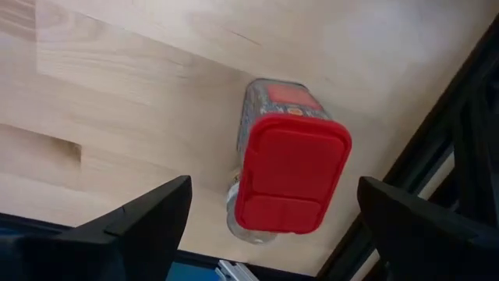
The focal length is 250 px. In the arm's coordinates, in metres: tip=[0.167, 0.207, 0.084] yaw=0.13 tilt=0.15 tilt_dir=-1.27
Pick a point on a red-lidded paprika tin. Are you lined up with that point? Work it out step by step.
Red-lidded paprika tin: at (291, 172)
Where the gripper would land: (272, 172)
Gap right in the image ≈ 0.009 m
Gap up in the image ≈ 0.000 m
Image right, in the arm's axes = (cos(yaw), sin(yaw)) = (cos(0.13), sin(0.13)) = (0.992, 0.130)
Image up, in the arm's axes = (-sin(yaw), cos(yaw)) = (-0.130, 0.992)
Move = gap right × image right + gap up × image up = 0.009 × (0.992, 0.130) + 0.000 × (-0.130, 0.992) = (0.009, 0.001) m
Goal = tip + move = (0.167, 0.207) + (0.009, 0.001) = (0.176, 0.208) m
Length of the move = √(0.009² + 0.001²) = 0.009 m
Lined up (within 0.02 m)? 0.009 < 0.02, so yes
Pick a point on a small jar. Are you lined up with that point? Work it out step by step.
Small jar: at (237, 215)
Where the gripper would land: (272, 172)
Gap right in the image ≈ -0.017 m
Gap up in the image ≈ -0.026 m
Image right, in the arm's axes = (cos(yaw), sin(yaw)) = (cos(0.13), sin(0.13)) = (0.992, 0.130)
Image up, in the arm's axes = (-sin(yaw), cos(yaw)) = (-0.130, 0.992)
Move = gap right × image right + gap up × image up = -0.017 × (0.992, 0.130) + (-0.026) × (-0.130, 0.992) = (-0.013, -0.028) m
Goal = tip + move = (0.167, 0.207) + (-0.013, -0.028) = (0.154, 0.179) m
Length of the move = √((-0.013)² + (-0.028)²) = 0.031 m
Lined up (within 0.02 m)? 0.031 ≥ 0.02, so no
